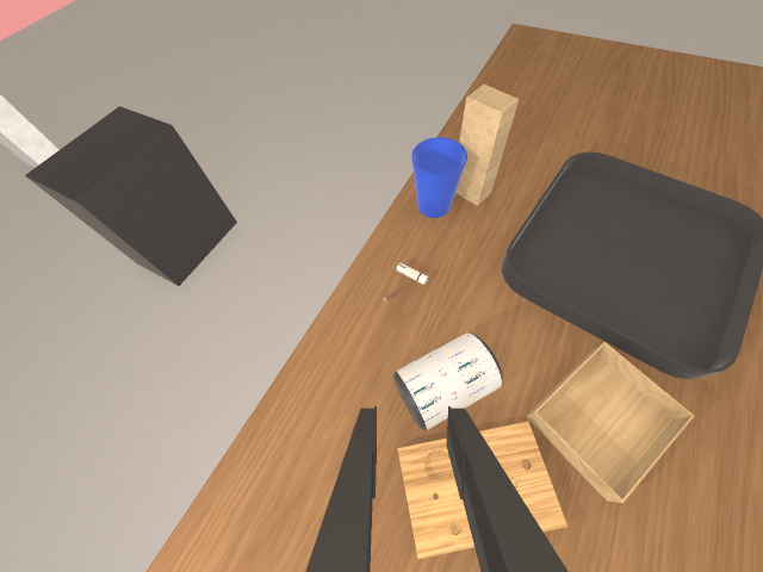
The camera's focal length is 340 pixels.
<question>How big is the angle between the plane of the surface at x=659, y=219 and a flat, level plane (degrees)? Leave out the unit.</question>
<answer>0</answer>
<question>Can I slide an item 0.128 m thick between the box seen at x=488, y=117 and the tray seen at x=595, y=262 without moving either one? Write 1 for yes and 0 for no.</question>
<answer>0</answer>
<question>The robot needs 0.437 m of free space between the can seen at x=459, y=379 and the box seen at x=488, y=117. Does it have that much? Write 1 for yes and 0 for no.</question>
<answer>0</answer>
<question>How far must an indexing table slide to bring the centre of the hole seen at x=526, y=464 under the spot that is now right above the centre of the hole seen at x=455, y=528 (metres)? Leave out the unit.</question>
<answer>0.102</answer>
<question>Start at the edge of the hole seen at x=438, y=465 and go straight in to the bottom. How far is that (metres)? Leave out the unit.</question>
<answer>0.005</answer>
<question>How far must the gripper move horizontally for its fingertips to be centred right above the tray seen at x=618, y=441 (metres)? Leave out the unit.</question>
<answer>0.236</answer>
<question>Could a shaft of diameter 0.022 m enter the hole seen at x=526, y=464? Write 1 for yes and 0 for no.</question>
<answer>0</answer>
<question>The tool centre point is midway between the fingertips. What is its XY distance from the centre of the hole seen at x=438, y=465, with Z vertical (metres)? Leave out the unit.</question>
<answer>0.034</answer>
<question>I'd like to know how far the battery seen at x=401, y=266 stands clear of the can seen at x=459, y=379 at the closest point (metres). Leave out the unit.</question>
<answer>0.105</answer>
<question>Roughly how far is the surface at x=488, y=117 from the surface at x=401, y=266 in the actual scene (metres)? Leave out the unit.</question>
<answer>0.233</answer>
